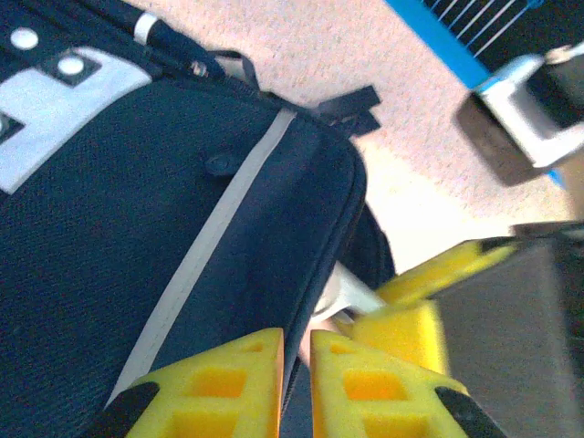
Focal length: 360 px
depth reading for the spot at (100, 300) (centimetres): 14.8
deeper of the spot at (448, 146) and the spot at (116, 149): spot at (448, 146)
range to the spot at (140, 146) (centimetres): 18.6
distance from camera to the spot at (233, 362) (centimetres): 7.2
